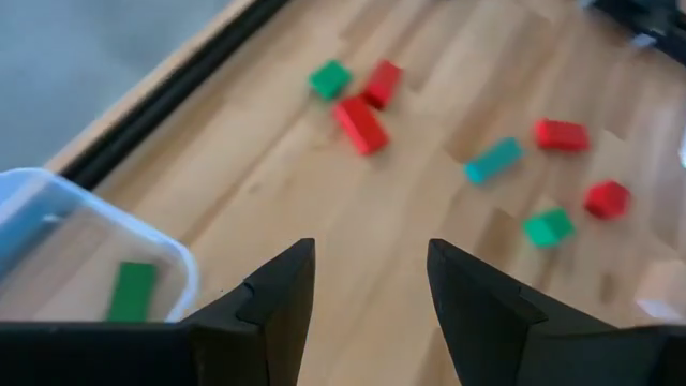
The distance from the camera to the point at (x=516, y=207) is 384mm.
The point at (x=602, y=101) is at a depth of 464mm.
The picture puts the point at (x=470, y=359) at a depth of 81mm.
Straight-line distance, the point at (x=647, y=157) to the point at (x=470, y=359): 528mm.
